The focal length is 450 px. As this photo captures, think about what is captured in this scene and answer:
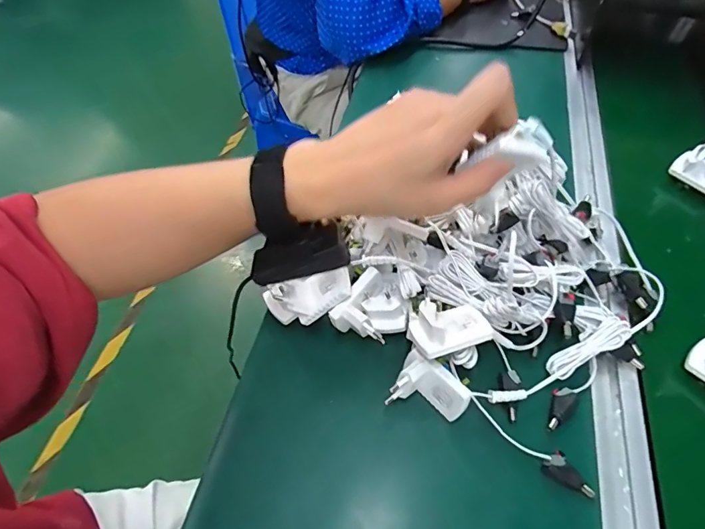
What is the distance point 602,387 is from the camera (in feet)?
1.246

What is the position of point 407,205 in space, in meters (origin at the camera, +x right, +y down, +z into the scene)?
(0.037, -0.039, 0.298)

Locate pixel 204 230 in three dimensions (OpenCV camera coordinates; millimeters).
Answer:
(-107, -25, 335)

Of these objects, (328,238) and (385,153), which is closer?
(385,153)

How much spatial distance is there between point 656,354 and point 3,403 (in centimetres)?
53.0

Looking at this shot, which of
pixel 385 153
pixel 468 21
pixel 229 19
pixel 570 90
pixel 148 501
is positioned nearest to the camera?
pixel 385 153

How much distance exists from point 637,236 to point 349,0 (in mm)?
503

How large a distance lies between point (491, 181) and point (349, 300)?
0.505ft

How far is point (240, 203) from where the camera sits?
1.074ft

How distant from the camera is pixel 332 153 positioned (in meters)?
0.294

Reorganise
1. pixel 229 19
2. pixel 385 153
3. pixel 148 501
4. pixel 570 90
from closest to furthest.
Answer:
pixel 385 153 → pixel 148 501 → pixel 570 90 → pixel 229 19

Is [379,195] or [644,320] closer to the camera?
[379,195]

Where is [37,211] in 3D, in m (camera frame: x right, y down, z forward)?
(-0.201, -0.034, 0.299)

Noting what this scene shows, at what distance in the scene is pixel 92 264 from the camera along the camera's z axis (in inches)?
13.26

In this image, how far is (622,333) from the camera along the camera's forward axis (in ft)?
1.218

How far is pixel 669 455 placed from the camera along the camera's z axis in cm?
41.7

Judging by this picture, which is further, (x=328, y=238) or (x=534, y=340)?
(x=534, y=340)

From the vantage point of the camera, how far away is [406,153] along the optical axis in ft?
0.900

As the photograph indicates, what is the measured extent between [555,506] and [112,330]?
1.193m

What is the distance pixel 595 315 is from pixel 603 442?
105mm

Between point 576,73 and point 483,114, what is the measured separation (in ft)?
1.699

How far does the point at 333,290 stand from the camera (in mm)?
378

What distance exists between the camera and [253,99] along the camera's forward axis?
1.061m
